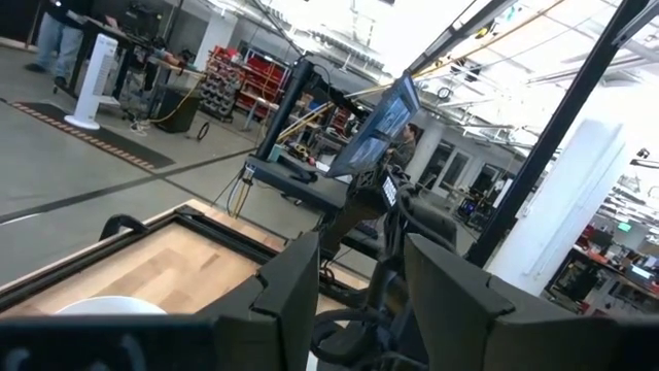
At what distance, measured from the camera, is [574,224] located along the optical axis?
3493mm

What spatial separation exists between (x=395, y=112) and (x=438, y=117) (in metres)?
4.141

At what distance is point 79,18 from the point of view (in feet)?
11.766

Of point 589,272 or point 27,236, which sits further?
point 589,272

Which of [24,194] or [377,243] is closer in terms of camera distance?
[377,243]

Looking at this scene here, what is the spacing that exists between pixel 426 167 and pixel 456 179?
48.4cm

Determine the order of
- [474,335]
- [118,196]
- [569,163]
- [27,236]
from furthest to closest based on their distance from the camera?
[569,163] → [118,196] → [27,236] → [474,335]

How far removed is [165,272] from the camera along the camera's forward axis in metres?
0.660

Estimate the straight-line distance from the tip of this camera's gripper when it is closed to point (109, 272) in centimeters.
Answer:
64.3

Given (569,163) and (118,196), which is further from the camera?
(569,163)

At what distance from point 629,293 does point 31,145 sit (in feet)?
20.468

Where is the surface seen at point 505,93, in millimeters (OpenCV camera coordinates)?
(2427, -1340, 4655)

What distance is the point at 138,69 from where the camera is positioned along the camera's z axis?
410.0 centimetres

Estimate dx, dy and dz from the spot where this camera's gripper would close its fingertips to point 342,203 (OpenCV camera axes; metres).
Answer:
(0.025, 0.033, 1.061)

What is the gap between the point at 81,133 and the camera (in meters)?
3.048

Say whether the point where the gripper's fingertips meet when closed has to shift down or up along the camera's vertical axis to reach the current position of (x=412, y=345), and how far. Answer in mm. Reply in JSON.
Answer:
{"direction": "down", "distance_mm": 147}

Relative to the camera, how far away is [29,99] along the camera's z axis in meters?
3.184

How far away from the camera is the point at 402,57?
481.5 centimetres

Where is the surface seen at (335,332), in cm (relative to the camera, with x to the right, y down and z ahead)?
(0.3, 16.6, 38.4)

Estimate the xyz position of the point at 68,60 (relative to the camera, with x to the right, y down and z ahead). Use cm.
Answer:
(-298.6, -145.1, 372.8)

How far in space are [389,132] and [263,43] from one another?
4513 mm

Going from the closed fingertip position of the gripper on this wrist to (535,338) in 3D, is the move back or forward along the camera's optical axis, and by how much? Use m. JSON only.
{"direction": "back", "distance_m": 0.062}

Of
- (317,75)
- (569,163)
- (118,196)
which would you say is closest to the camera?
(317,75)

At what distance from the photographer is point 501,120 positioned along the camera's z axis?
4.763 meters

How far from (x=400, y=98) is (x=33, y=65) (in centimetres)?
487.4

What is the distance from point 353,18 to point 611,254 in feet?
15.544

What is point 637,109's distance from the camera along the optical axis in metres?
3.271
